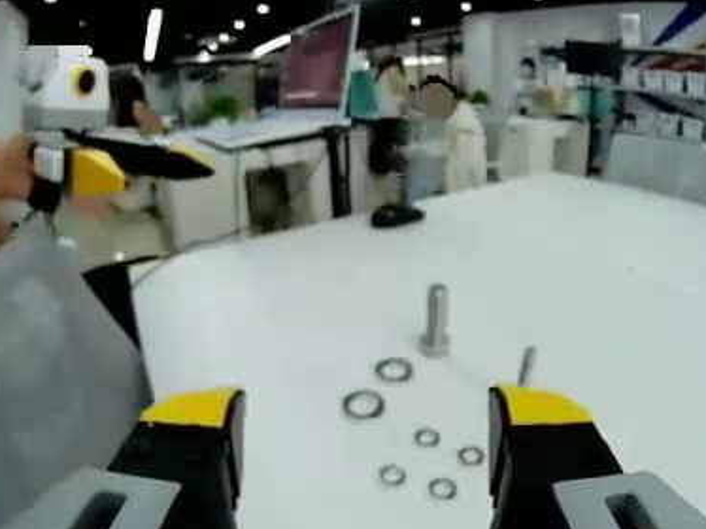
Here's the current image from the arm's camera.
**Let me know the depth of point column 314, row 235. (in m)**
0.664 m.

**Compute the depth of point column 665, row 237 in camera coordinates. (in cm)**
57.2 cm.

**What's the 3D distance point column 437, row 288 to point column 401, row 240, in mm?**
294 mm.

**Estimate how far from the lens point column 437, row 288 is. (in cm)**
34.1 cm.

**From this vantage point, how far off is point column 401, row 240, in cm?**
63.0 cm.

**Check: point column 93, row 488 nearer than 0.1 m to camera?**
Yes.

